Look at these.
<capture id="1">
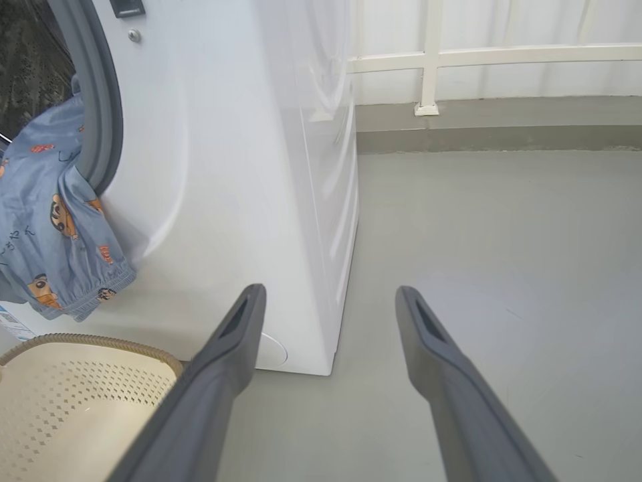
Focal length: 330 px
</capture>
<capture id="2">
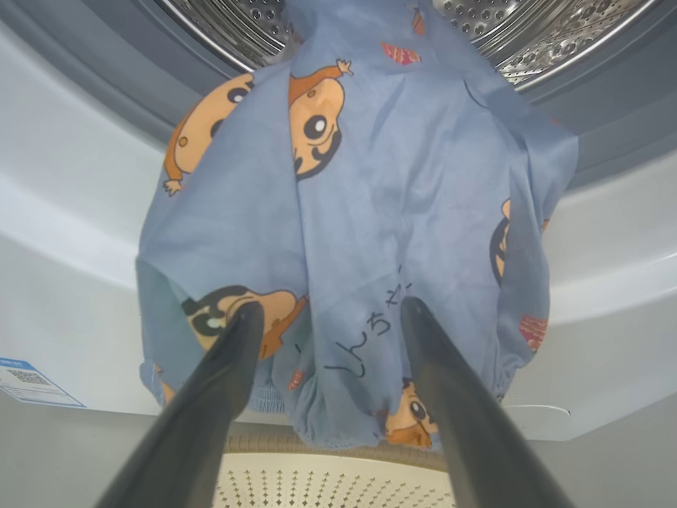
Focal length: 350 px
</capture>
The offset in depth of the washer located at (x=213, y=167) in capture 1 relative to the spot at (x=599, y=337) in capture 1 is -0.21 meters.
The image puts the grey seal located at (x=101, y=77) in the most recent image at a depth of 0.12 meters.
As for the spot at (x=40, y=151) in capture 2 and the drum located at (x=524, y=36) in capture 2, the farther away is the drum located at (x=524, y=36) in capture 2.
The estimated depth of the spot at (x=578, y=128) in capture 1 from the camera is 0.82 meters.
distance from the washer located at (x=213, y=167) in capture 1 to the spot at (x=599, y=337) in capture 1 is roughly 0.56 meters
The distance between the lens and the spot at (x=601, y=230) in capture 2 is 0.16 meters.
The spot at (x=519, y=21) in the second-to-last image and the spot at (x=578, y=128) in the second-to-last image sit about 0.32 meters from each other.
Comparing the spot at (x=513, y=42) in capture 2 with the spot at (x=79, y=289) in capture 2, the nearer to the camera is the spot at (x=79, y=289) in capture 2.
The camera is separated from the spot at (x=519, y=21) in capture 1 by 0.82 meters.
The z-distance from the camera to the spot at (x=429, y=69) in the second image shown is 0.13 meters.
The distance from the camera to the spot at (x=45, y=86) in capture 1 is 0.51 meters.
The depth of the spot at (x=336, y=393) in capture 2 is 0.12 meters.
